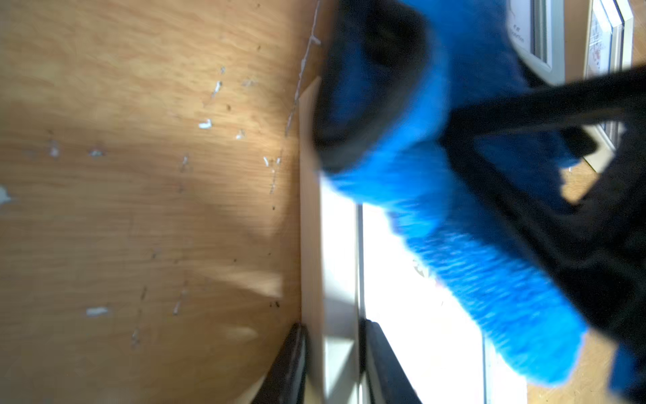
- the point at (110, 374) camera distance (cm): 6.8
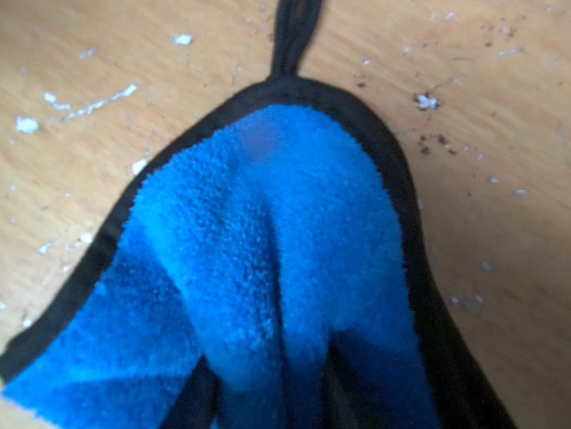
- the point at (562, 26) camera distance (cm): 13.5
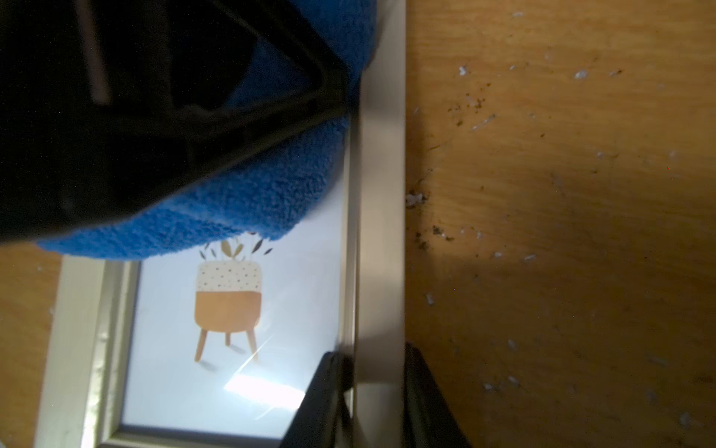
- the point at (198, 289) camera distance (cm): 10.7
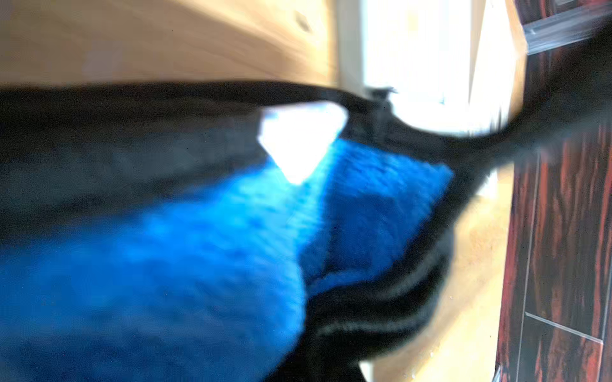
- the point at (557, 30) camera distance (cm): 44.0
